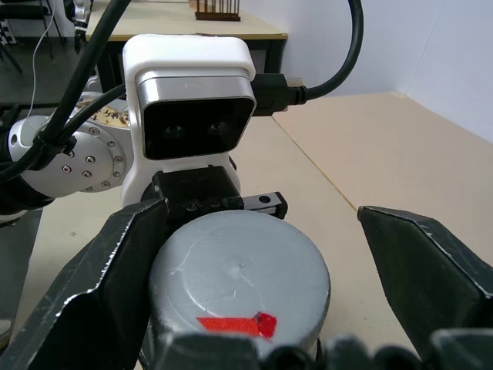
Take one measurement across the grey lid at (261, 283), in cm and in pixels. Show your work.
Physical size: about 4.5 cm
Edge pixels: (155, 260), (328, 298)
Size in pixels = sqrt((328 - 155)^2 + (298 - 260)^2) = 177 px
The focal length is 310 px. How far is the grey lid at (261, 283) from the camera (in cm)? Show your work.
Distance from the camera = focal length * physical size / size in pixels = 310 * 4.5 / 177 = 7.9 cm
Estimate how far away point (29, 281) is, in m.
0.288
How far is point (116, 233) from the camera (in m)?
0.069
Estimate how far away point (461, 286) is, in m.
0.060
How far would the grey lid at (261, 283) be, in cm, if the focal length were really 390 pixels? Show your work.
Distance from the camera = focal length * physical size / size in pixels = 390 * 4.5 / 177 = 9.9 cm
